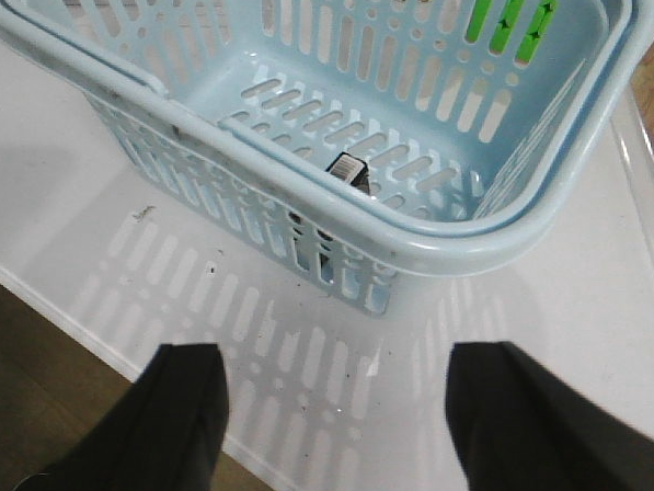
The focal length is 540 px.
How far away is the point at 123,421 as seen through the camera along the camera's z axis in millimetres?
87

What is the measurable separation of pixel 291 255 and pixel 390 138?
152 millimetres

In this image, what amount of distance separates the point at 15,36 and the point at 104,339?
20.4 cm

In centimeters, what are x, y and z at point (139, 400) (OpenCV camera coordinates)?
(-3.2, 2.6, 9.2)

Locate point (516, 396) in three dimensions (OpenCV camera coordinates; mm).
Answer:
(32, 25, 92)

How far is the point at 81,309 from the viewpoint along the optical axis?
0.386m

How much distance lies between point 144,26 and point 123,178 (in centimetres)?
11.9

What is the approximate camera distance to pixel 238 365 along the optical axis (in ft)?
1.219

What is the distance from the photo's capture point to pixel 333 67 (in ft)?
1.505

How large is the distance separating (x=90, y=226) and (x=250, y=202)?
166 mm

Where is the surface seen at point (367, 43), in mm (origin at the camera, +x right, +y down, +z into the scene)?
(32, -158, 423)

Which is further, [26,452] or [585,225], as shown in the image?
[26,452]

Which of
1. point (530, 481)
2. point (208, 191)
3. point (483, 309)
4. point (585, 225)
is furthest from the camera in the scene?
point (585, 225)

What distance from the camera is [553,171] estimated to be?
227 millimetres

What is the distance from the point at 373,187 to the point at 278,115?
107mm

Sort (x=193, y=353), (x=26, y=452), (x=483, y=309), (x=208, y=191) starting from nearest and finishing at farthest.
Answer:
(x=193, y=353)
(x=208, y=191)
(x=483, y=309)
(x=26, y=452)

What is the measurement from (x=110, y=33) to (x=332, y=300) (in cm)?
24.0

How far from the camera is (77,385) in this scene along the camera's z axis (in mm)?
1109

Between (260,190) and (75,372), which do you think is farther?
(75,372)

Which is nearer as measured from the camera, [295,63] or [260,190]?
[260,190]

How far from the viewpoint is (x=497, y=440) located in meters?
0.083

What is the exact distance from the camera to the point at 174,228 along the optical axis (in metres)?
0.416

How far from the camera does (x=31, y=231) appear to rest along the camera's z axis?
0.412 metres
